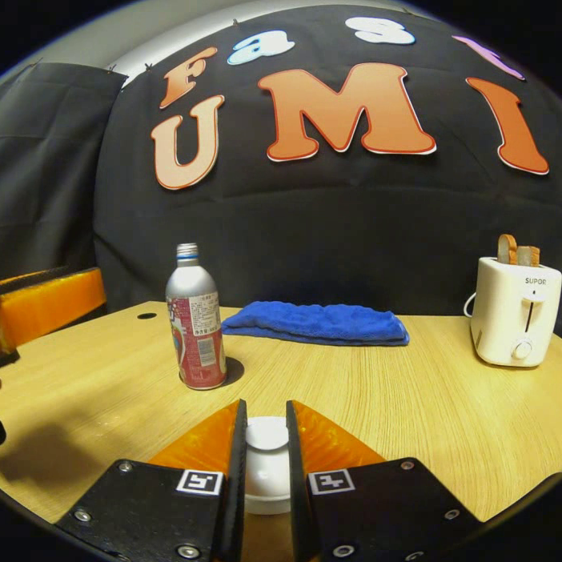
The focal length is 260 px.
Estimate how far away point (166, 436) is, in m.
0.227
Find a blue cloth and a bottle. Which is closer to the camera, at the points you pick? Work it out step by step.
Blue cloth: pixel (312, 324), depth ≈ 48.5 cm
Bottle: pixel (191, 292), depth ≈ 28.0 cm
Depths: 28.0 < 48.5
Closer: bottle
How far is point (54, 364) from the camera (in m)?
0.386
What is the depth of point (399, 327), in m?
0.400
